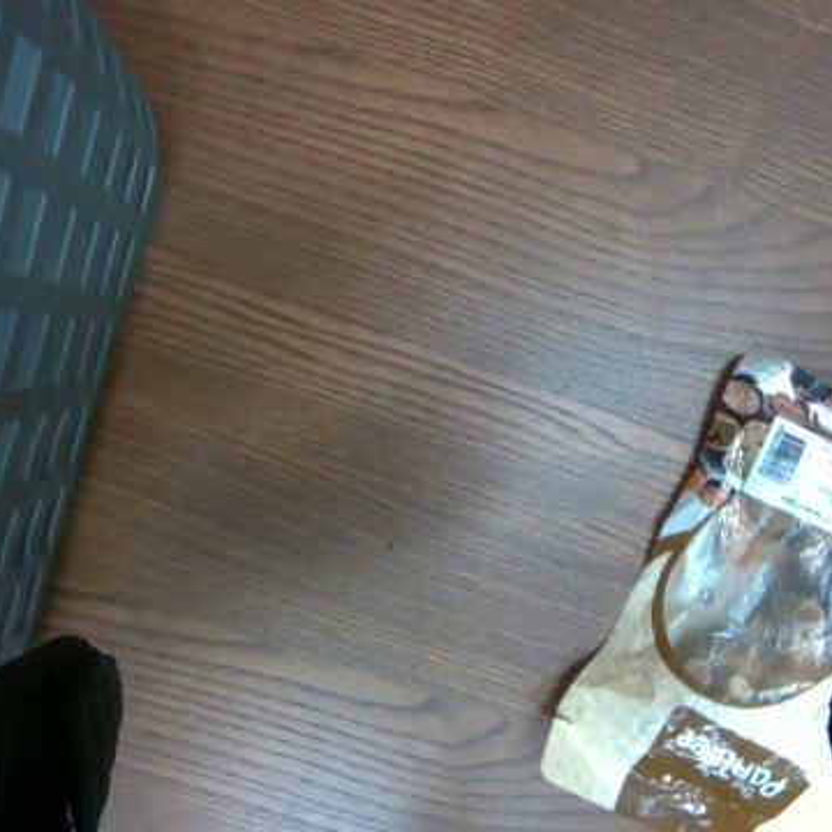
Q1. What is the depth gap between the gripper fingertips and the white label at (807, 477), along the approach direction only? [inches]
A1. That'd be 9.0 in.

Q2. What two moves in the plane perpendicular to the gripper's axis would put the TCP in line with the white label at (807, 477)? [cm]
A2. Aligning the claw with the white label at (807, 477) in gripper coordinates takes 15.6 cm to the right and 10.5 cm down.

